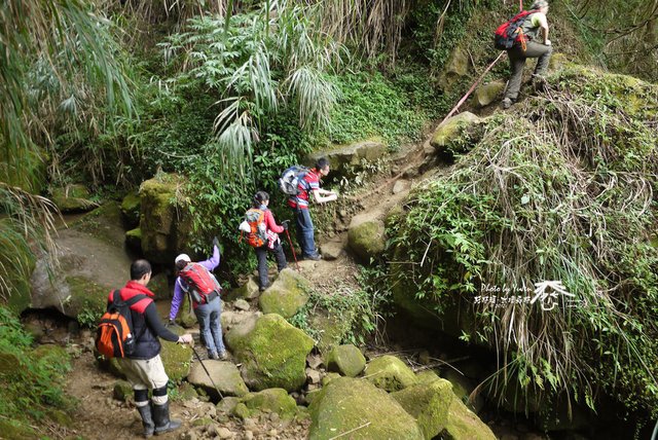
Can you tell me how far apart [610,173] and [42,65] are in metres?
6.31

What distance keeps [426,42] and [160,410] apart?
22.8 feet

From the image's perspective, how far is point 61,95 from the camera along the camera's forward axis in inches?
247

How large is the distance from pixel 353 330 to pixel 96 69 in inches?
160

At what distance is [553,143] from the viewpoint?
573 cm

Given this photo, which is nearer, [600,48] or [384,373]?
[384,373]

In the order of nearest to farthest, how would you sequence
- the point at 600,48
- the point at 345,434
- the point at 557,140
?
the point at 345,434 → the point at 557,140 → the point at 600,48

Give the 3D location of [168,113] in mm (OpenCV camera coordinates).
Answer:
(-2420, -1601, 6863)

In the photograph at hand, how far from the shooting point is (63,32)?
8.07 feet

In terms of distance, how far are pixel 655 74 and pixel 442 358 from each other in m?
7.21

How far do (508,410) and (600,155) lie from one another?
3.32 metres

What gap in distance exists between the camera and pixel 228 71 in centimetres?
605

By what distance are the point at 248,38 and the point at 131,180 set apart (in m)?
3.01

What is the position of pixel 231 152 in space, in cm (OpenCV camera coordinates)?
(-122, -84, 571)

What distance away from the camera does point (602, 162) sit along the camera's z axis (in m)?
5.55

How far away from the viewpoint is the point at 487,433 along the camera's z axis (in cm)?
427

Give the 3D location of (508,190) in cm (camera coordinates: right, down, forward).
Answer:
(203, -33, 515)

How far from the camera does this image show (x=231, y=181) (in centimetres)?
604

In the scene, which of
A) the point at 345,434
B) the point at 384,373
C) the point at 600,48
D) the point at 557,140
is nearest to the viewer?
the point at 345,434

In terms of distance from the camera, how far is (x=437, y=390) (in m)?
3.96

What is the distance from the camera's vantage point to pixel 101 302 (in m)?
5.85

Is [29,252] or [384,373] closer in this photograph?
[29,252]

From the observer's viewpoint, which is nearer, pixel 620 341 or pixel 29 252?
pixel 29 252
